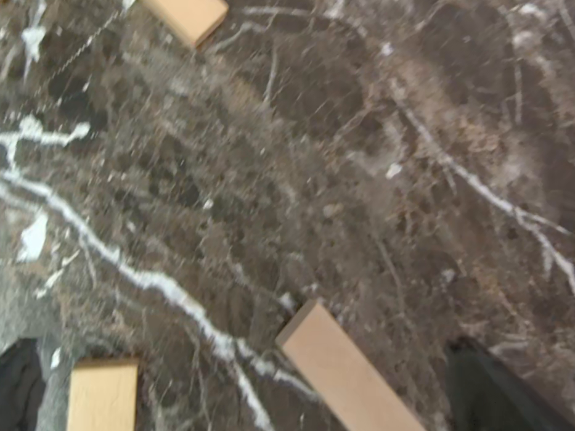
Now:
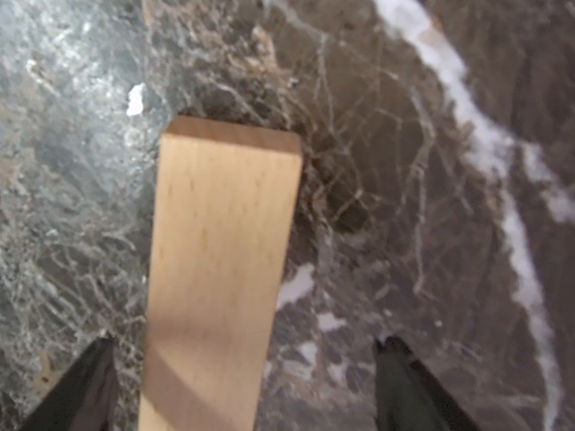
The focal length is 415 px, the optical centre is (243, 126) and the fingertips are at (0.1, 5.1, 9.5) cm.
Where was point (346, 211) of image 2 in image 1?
[166, 395]
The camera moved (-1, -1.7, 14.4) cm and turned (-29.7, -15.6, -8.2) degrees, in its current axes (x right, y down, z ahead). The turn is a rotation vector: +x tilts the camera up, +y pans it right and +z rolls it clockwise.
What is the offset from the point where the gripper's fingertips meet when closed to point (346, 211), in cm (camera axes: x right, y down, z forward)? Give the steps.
Match in image 1: (166, 395)
Lens distortion: small
Corrected for the turn = (166, 395) rotated by (29.7, 15.6, 8.2) degrees = (268, 144)
Disparity in x = 268 - 346 = -78 px
Pixels from centre = 268 - 243 = 25 px
Depth = (focal length * move right - pixels from centre * move ahead) / disparity = (415 * (-1) - 25 * 14.4) / (-78) = (-415 - 360) / (-78) = -775 / (-78) = 9.9 cm
Right of the camera = (x - centre x) * depth / focal length = (346 - 243) * 9.9 / 415 = 2.5 cm
Down from the camera = (y - centre y) * depth / focal length = (211 - 126) * 9.9 / 415 = 2.0 cm
From the fingertips = (right, down, depth) - fingertips = (2.5, 2.0, 9.9) - (0.1, 5.1, 9.5) = (2.4, -3.1, 0.4) cm
Between the fingers? no
